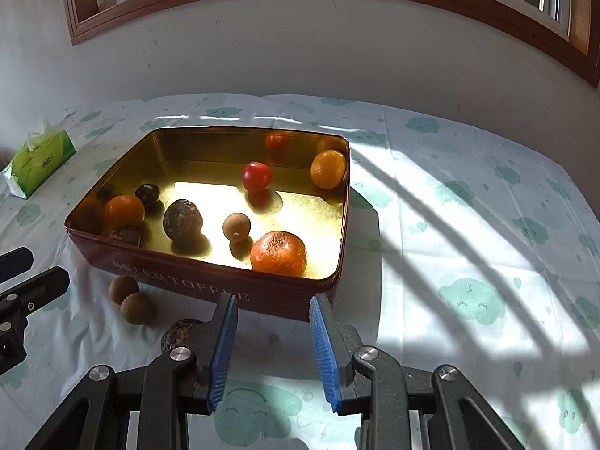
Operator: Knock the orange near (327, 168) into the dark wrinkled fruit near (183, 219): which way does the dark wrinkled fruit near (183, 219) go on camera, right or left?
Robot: left
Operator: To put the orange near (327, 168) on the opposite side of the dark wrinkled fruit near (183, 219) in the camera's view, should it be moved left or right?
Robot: left
